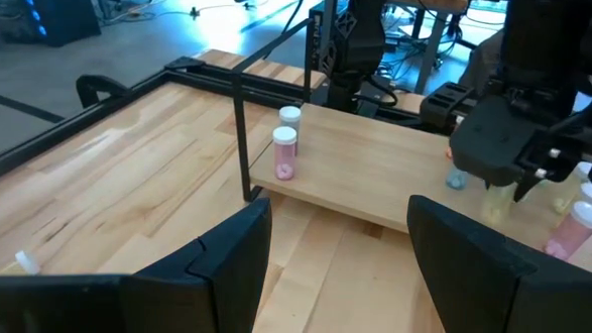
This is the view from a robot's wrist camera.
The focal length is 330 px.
Am I closer to the pink medicine bottle located at x=283, y=135 or to the white cap located at x=586, y=213? the pink medicine bottle
